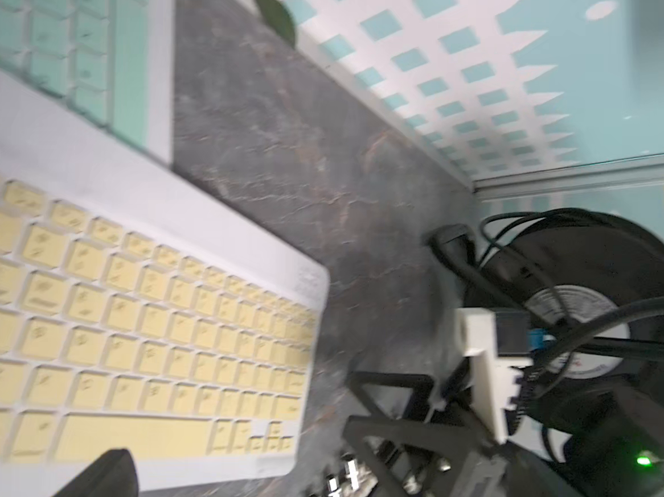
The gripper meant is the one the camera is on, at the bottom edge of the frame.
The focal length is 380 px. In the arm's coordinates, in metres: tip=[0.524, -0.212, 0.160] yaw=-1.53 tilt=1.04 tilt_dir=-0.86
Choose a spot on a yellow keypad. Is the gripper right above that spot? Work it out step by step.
Yellow keypad: pixel (21, 198)
Going straight down, the gripper lands at: (79, 393)
Error right in the picture: about -0.029 m
Error up in the picture: about 0.080 m
Picture right, in the arm's axes = (cos(yaw), sin(yaw)) = (cos(-1.53), sin(-1.53)) = (0.041, -0.999)
Picture up, in the arm's axes = (-sin(yaw), cos(yaw)) = (0.999, 0.041)
Move = error right * picture right + error up * picture up = -0.029 * (0.041, -0.999) + 0.080 * (0.999, 0.041) = (0.079, 0.032) m
Target = tip + move = (0.524, -0.212) + (0.079, 0.032) = (0.603, -0.180) m
Length of the move = sqrt(0.079^2 + 0.032^2) = 0.085 m
Lined up (within 0.02 m)? 0.085 >= 0.02, so no
